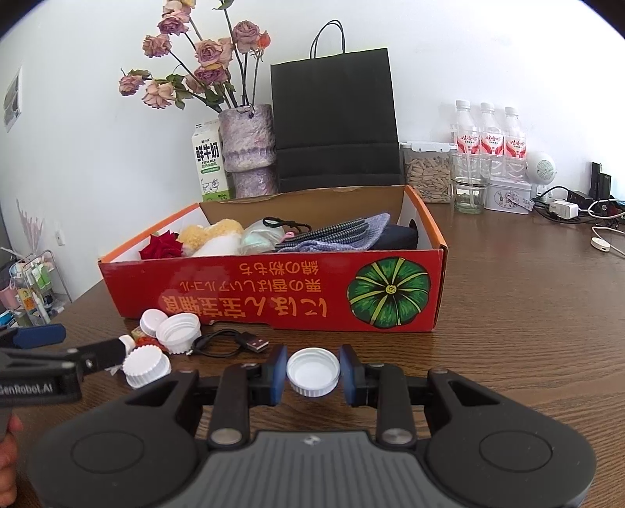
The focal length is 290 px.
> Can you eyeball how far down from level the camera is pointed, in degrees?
approximately 23 degrees
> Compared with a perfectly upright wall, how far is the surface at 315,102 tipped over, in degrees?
approximately 6 degrees
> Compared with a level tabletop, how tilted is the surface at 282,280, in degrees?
approximately 87 degrees
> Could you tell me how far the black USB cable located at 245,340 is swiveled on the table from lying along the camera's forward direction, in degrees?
approximately 78 degrees
